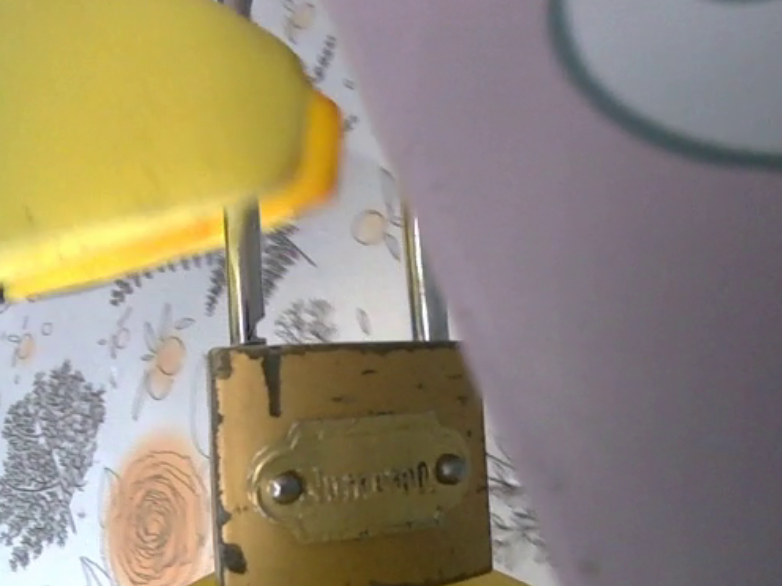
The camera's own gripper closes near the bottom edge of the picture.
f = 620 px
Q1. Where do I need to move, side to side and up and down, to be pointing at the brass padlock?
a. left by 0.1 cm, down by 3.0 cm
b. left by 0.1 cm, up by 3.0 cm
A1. b

